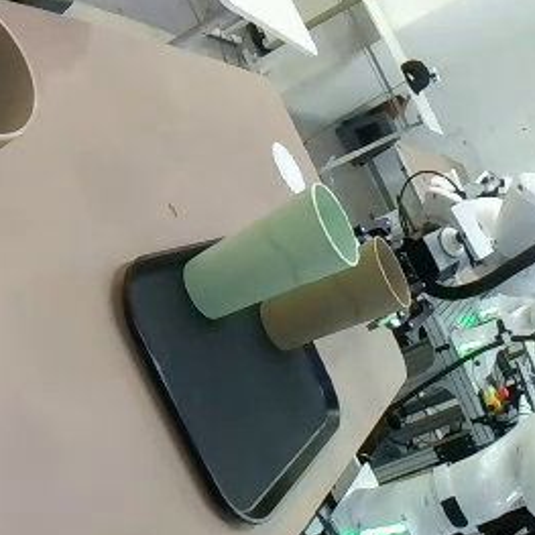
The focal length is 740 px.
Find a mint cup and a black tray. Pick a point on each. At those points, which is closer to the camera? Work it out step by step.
Mint cup: pixel (304, 243), depth ≈ 64.6 cm
Black tray: pixel (251, 405), depth ≈ 73.6 cm
Depths: 64.6 < 73.6
Answer: mint cup
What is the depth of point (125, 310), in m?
0.602
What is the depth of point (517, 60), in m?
4.939
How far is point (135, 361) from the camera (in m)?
0.591
